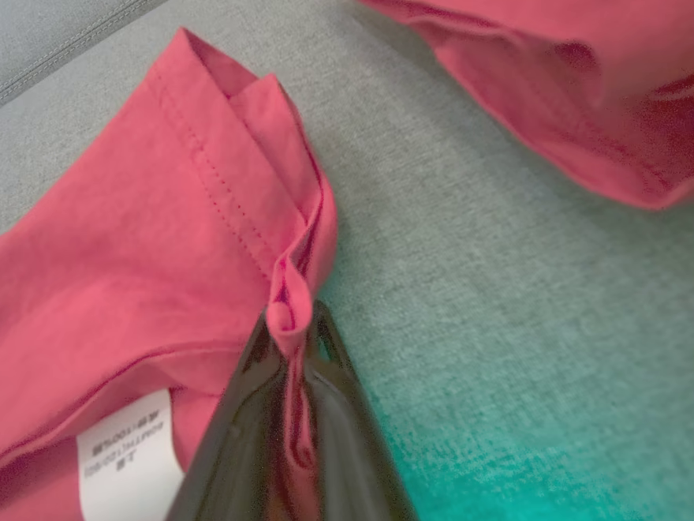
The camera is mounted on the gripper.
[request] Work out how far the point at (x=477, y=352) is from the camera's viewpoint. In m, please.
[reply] 0.091 metres
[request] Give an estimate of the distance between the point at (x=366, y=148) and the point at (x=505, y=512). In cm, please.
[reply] 9.8 centimetres
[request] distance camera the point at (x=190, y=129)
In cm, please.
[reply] 10.5 centimetres
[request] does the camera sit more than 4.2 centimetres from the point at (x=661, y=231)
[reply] yep
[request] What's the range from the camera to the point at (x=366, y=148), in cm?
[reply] 12.3 centimetres
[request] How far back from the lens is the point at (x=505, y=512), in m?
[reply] 0.077 metres
